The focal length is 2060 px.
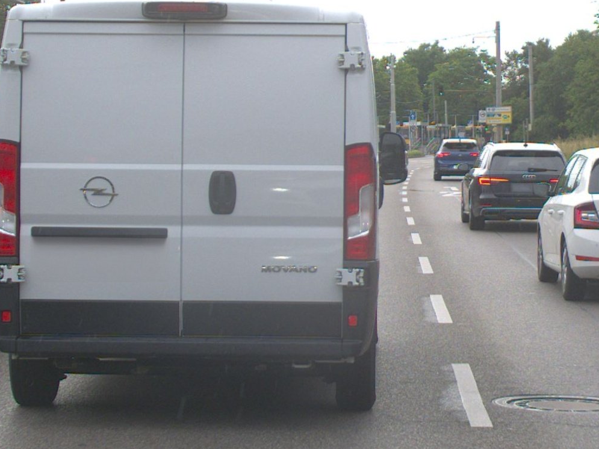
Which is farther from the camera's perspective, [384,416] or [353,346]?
[384,416]

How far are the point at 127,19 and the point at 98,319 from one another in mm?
1443

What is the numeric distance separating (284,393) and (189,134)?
63.7 inches

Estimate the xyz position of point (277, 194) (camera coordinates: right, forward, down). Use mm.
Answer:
(-104, 9923, -144)

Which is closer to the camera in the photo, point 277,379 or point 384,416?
point 277,379

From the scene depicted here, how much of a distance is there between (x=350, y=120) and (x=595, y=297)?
9143 mm

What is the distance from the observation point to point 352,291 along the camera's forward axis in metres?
9.91

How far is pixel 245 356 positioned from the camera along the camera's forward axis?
32.6 ft

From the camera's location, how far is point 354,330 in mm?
9885

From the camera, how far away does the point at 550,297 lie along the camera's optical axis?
65.7 feet

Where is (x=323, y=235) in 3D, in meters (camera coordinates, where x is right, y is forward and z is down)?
(0.12, 9.95, 0.05)

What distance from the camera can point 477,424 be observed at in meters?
11.1

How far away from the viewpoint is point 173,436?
10.5 meters

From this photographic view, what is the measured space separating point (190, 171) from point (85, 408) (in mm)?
1239

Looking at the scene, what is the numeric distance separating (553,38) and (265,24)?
57.7 meters

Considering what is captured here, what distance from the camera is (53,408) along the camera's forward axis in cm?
1109

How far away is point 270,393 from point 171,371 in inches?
43.7

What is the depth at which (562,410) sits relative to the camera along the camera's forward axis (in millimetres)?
12005

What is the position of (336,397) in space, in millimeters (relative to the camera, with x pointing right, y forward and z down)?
(192, 10669, 887)

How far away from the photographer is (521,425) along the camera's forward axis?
1122 centimetres
